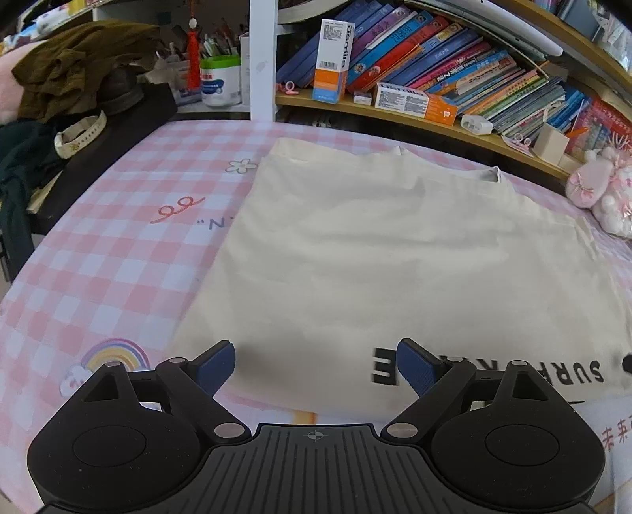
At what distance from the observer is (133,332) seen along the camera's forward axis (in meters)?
0.189

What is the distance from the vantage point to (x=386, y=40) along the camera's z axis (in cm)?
38.2

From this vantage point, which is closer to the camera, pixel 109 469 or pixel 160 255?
pixel 109 469

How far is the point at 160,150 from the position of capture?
37.1 cm

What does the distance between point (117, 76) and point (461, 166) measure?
22.72 inches

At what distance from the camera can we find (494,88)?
40.5cm

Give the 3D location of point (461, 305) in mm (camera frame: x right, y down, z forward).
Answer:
(121, 27, 226)

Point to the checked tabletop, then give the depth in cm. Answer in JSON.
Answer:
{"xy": [118, 244], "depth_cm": 24.3}

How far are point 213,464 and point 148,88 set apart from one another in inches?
23.01

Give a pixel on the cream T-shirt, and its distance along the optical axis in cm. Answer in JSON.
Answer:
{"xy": [394, 253], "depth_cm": 25.2}

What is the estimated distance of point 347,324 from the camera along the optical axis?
0.674 feet

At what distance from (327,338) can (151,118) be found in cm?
47.7

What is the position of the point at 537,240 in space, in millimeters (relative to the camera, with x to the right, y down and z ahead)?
(278, -40, 296)

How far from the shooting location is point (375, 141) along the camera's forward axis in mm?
427

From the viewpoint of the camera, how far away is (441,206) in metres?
0.304

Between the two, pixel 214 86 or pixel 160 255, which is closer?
pixel 160 255

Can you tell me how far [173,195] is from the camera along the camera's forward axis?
11.72 inches

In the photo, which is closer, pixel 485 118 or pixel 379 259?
pixel 379 259

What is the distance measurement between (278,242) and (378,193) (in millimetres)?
130
